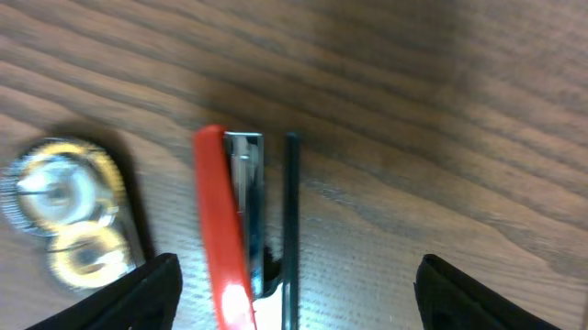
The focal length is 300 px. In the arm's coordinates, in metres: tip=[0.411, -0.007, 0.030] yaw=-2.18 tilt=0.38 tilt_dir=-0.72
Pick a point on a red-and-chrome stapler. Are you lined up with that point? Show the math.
Red-and-chrome stapler: at (254, 290)
Spot straight below the gripper: (290, 232)
Error right in the picture ≈ -0.016 m
Error up in the picture ≈ -0.019 m
Picture right, in the arm's axes = (cos(yaw), sin(yaw)) = (cos(-2.18), sin(-2.18)) = (-0.572, -0.820)
Picture up, in the arm's axes = (-sin(yaw), cos(yaw)) = (0.820, -0.572)
Move = error right × picture right + error up × picture up = -0.016 × (-0.572, -0.820) + (-0.019) × (0.820, -0.572) = (-0.006, 0.024) m
Target = tip + move = (0.411, -0.007) + (-0.006, 0.024) = (0.405, 0.017) m
Length of the move = √((-0.006)² + 0.024²) = 0.025 m
Lined up (within 0.02 m)? 0.025 ≥ 0.02, so no
